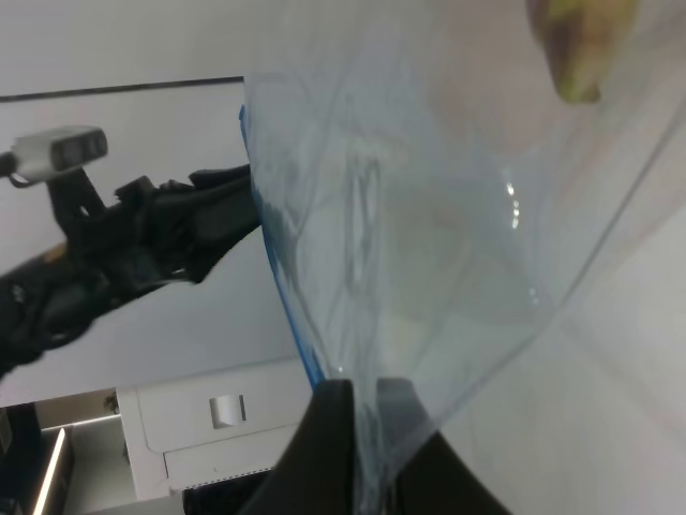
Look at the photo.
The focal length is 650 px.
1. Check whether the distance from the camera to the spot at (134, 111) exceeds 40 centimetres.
Yes
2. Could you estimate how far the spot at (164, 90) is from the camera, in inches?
20.8 inches
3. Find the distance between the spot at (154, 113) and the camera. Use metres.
0.536 metres
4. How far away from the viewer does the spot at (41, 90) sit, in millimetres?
510 millimetres
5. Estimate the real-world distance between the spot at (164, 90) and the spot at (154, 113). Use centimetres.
2.1 centimetres
